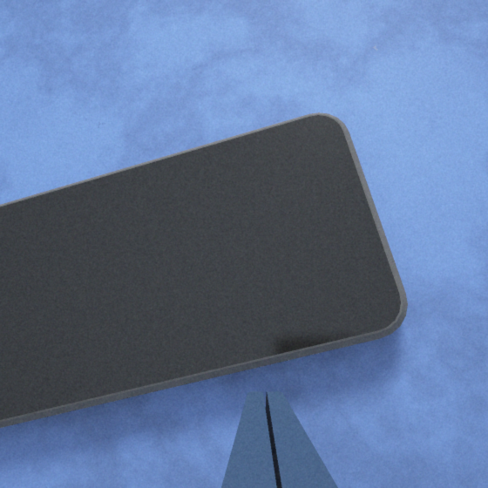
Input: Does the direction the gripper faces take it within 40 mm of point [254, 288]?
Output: Yep
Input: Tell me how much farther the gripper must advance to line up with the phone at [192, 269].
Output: 22 mm
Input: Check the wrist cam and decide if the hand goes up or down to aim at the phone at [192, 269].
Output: Up
